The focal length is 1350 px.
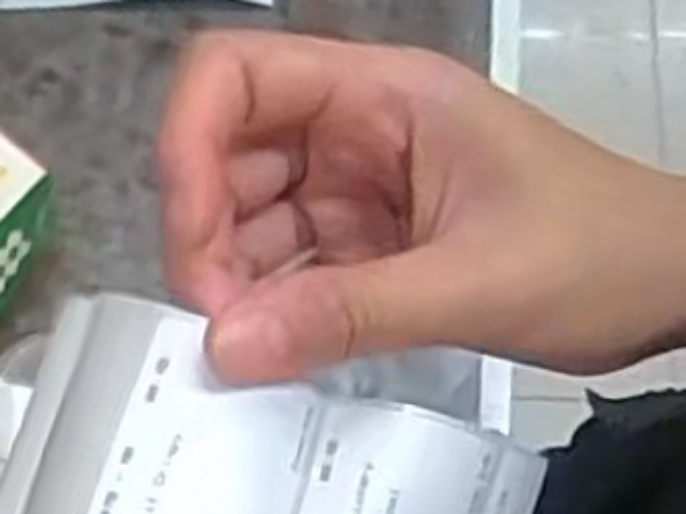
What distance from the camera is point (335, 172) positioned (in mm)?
277

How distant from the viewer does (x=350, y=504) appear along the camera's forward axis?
0.834ft

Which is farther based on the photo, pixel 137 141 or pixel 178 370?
pixel 137 141

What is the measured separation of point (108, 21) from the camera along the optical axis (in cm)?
59.7

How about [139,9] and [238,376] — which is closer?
[238,376]

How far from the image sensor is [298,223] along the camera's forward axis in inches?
11.23

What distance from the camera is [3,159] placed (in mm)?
506

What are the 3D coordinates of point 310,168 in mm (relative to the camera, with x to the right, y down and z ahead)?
(-7, -18, 277)

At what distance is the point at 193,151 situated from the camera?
0.248 m

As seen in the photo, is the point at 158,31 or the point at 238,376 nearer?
the point at 238,376

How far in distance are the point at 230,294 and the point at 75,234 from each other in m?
0.329

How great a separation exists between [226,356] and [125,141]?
350mm

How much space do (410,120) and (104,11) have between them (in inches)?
14.26

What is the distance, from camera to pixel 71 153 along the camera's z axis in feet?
1.899

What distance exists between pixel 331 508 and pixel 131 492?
39 mm

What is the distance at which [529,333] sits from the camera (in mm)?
263

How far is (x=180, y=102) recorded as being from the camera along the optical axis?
247mm

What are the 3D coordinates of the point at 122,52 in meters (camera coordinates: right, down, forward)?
(-0.097, -0.090, 0.598)

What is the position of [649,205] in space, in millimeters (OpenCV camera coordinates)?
(62, -10, 281)

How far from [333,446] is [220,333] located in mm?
34

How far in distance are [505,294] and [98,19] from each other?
381 mm

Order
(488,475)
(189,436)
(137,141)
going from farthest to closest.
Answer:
1. (137,141)
2. (488,475)
3. (189,436)

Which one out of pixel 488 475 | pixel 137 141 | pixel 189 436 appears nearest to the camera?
pixel 189 436
